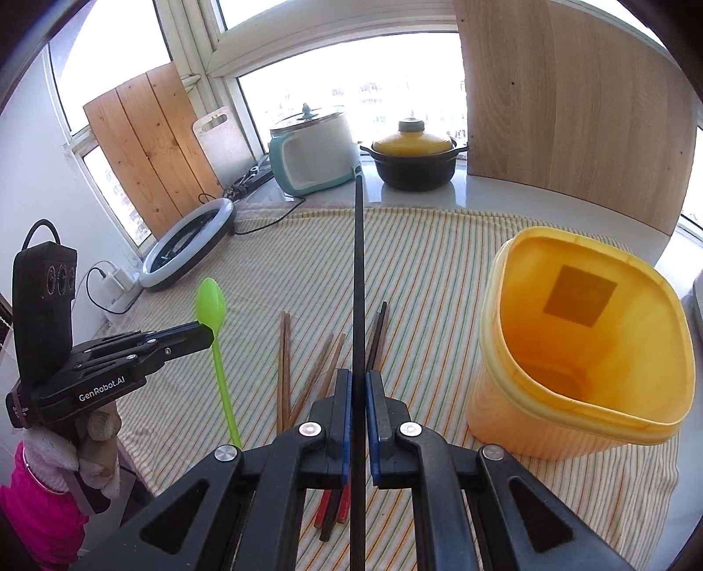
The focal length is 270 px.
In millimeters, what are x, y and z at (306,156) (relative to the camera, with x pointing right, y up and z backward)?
(-87, 275, -443)

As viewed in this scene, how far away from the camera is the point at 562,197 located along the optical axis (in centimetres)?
38.1

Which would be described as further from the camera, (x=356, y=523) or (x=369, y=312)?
(x=369, y=312)

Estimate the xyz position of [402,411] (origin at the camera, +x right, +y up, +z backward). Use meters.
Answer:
(0.018, -0.040, -0.092)

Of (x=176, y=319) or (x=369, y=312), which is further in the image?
(x=176, y=319)

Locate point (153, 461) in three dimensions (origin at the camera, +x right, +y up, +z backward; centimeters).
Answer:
(-23.9, -18.9, -21.2)

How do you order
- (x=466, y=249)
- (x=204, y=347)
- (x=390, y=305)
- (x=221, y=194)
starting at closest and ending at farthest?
(x=204, y=347) < (x=390, y=305) < (x=466, y=249) < (x=221, y=194)

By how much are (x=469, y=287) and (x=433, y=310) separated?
0.181ft

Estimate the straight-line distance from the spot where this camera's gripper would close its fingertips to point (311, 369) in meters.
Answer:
0.142

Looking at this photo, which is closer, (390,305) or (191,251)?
(390,305)

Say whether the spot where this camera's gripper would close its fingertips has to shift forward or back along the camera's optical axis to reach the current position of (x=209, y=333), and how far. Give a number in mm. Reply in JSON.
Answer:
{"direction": "forward", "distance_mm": 48}

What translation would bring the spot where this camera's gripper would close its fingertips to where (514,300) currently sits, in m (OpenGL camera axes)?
(0.116, 0.039, -0.041)

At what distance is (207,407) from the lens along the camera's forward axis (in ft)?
0.832

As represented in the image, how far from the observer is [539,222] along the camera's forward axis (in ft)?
1.075

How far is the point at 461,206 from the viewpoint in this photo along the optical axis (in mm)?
401

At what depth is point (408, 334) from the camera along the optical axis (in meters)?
0.267

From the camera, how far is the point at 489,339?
0.104 meters

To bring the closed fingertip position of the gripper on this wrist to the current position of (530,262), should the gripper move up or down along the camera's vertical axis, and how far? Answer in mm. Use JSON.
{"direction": "up", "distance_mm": 63}

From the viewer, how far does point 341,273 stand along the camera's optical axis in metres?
0.342

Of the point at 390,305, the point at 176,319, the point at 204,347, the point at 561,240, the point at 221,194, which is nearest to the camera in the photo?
the point at 561,240

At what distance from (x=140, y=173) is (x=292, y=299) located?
50.8 cm

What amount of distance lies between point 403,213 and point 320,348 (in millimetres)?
249

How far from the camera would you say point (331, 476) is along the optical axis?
0.064 metres

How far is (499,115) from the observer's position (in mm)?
349

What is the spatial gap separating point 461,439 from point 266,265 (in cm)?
33.9

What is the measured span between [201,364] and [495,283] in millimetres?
323

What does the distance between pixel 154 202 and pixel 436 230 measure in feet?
2.003
